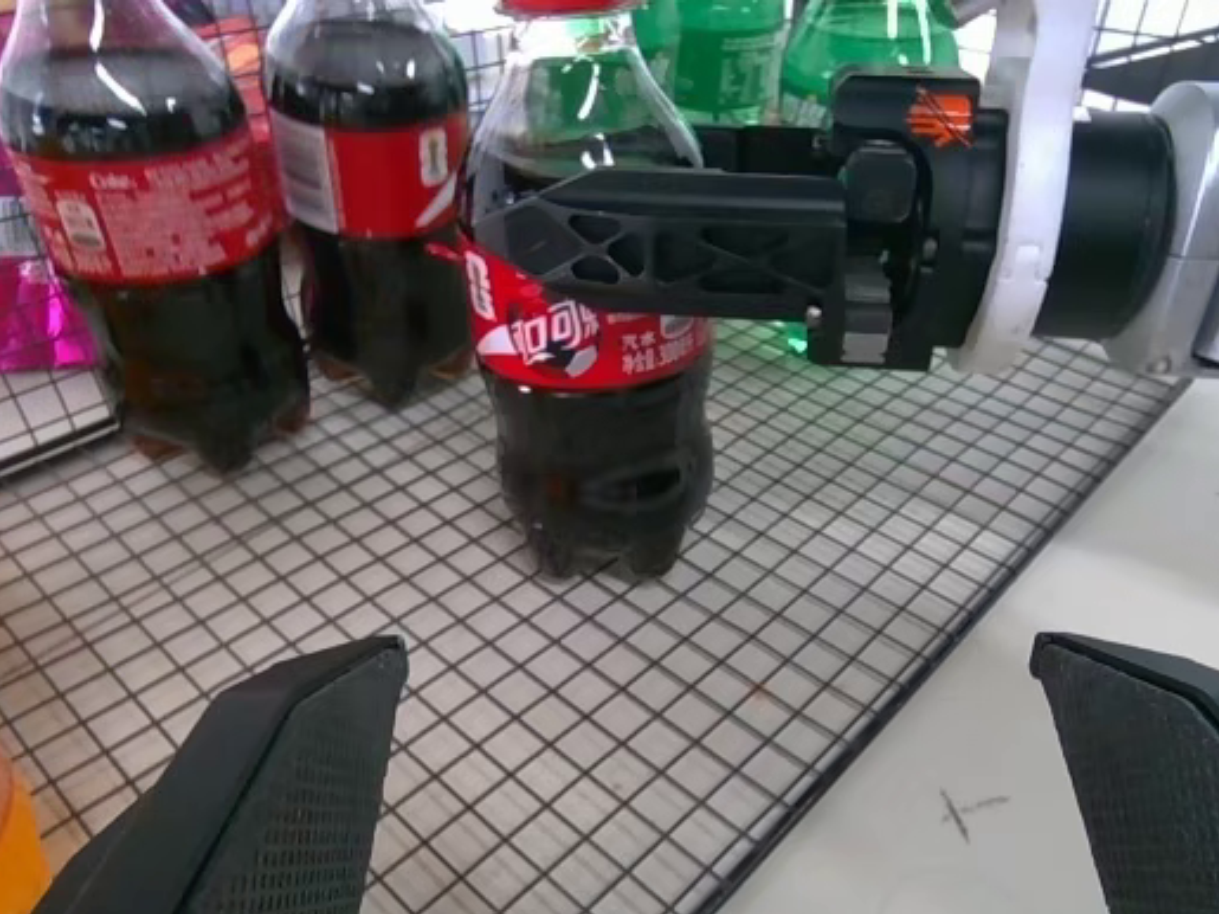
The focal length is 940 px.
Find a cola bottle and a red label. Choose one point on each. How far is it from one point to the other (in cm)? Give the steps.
Cola bottle: at (597, 391), depth ≈ 22.7 cm
Red label: at (188, 214), depth ≈ 25.0 cm
Difference in the image plane ≈ 12.4 cm
Depth difference = 25.0 − 22.7 = 2.3 cm
Distance = √(difference in the image plane² + depth difference²) = √(12.4² + 2.3²) = 12.6 cm
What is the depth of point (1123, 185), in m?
0.18
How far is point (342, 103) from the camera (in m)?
0.27
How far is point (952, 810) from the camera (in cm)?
22.3
